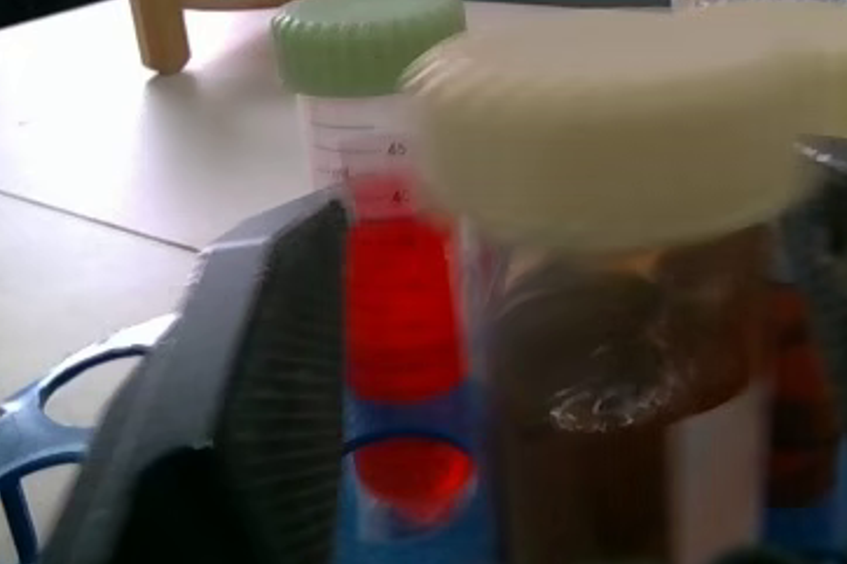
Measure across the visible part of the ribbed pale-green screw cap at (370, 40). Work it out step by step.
Real size: about 3.4 cm
Opposite edges: (276, 51), (462, 31)
Size in pixels = sqrt((462 - 276)^2 + (51 - 31)^2) = 187 px
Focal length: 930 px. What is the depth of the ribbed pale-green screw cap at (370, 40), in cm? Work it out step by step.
Distance from the camera = focal length * real size / size in pixels = 930 * 3.4 / 187 = 16.9 cm
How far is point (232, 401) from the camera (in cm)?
6.7
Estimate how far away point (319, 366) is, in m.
0.085
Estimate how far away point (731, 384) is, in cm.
10.5
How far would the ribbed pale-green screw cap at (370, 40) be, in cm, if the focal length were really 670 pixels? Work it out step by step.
Distance from the camera = focal length * real size / size in pixels = 670 * 3.4 / 187 = 12.2 cm
